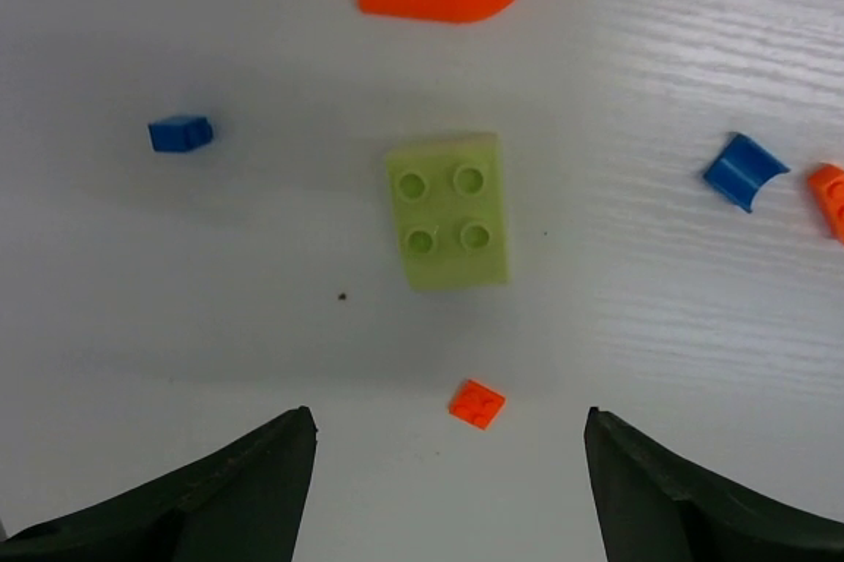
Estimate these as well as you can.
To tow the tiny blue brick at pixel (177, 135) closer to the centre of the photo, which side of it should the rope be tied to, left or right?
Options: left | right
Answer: right
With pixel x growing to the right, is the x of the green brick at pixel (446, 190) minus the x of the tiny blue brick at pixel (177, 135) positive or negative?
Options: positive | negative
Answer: positive
